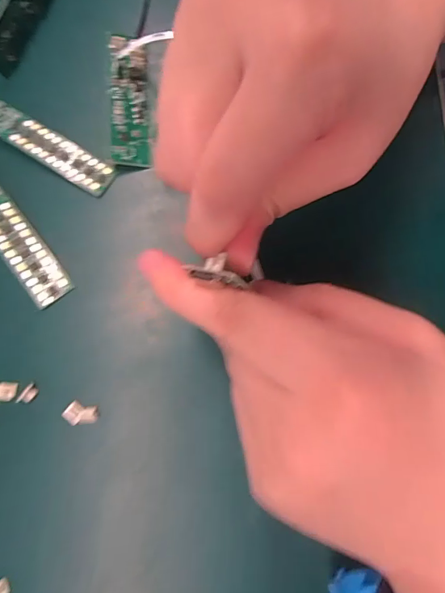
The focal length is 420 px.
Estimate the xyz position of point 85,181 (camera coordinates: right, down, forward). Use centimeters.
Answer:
(-7.2, -6.1, 21.6)

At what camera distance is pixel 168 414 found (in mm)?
188

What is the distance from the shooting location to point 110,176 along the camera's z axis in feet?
0.716

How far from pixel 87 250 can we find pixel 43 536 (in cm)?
12.8

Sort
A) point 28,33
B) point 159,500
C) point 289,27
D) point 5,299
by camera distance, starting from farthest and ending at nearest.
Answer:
point 28,33 > point 5,299 > point 159,500 > point 289,27

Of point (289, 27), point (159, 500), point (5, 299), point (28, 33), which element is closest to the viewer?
point (289, 27)

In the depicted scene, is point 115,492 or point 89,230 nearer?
point 115,492

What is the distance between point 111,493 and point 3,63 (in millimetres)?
232

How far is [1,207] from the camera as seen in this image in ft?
0.684

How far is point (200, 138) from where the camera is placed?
0.109 meters

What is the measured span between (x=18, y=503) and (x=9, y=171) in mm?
167

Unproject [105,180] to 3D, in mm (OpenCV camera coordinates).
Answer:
(-62, -62, 218)

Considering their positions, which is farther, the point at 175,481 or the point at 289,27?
the point at 175,481

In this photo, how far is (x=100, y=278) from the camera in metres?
0.207

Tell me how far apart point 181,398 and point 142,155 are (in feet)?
0.421

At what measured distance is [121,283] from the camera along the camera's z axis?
8.06 inches

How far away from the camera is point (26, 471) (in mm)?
190

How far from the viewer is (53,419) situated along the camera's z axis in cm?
19.3

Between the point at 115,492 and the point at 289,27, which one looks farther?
the point at 115,492

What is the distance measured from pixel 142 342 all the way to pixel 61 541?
8.9 cm

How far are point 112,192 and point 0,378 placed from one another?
4.15 inches

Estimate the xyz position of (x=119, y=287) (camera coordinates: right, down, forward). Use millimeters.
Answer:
(-50, -5, 204)

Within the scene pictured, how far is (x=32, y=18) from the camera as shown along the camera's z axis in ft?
0.784
